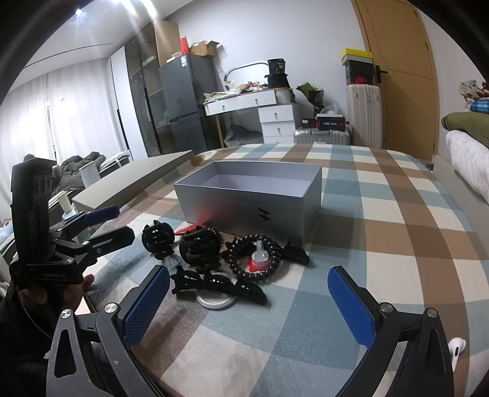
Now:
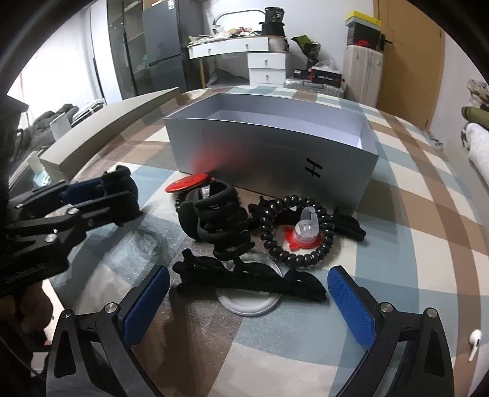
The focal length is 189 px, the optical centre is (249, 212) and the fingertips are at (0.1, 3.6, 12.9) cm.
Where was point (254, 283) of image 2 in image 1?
[215, 285]
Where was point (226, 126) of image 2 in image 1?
[210, 191]
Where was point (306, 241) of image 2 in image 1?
[259, 265]
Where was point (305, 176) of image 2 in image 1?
[261, 221]
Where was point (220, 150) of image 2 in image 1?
[209, 207]
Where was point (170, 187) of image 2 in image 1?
[178, 232]
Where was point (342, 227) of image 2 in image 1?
[289, 254]
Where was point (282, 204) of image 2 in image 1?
[244, 240]
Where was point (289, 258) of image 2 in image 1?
[244, 274]
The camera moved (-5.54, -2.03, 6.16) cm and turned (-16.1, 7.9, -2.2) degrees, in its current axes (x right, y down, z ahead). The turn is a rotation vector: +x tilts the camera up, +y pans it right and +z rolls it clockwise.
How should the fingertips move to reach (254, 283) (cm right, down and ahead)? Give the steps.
Same point in image 1: (215, 285)
Lens distortion: small
With the camera's turn undone = (215, 285) rotated by (16.1, -7.9, 2.2) degrees = (188, 228)
Parallax in x = 188 - 254 = -66 px
Pixels from centre = 188 - 249 = -61 px
Depth = (focal length · move right - pixels from centre · move ahead) / parallax = (189 · (-5.54) - (-61) · 6.16) / (-66) = (-1047.06 - (-375.76)) / (-66) = -671.3 / (-66) = 10.2 cm
Right of the camera ≈ 0.3 cm
Down from the camera ≈ 4.1 cm
From the fingertips = (right, down, depth) - fingertips = (0.3, 4.1, 10.2) - (0.1, 3.6, 12.9) = (0.2, 0.5, -2.7) cm
Between the fingers? maybe
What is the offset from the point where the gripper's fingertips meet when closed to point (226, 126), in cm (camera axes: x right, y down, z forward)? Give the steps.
Same point in image 1: (210, 191)
Lens distortion: small
With the camera's turn undone = (210, 191) rotated by (16.1, -7.9, 2.2) degrees = (179, 129)
Parallax in x = 179 - 226 = -47 px
Pixels from centre = 179 - 249 = -70 px
Depth = (focal length · move right - pixels from centre · move ahead) / parallax = (189 · (-5.54) - (-70) · 6.16) / (-47) = (-1047.06 - (-431.2)) / (-47) = -615.86 / (-47) = 13.1 cm
Right of the camera ≈ -1.8 cm
Down from the camera ≈ -6.5 cm
From the fingertips = (right, down, depth) - fingertips = (-1.8, -6.5, 13.1) - (0.1, 3.6, 12.9) = (-1.9, -10.1, 0.2) cm
Between the fingers? no
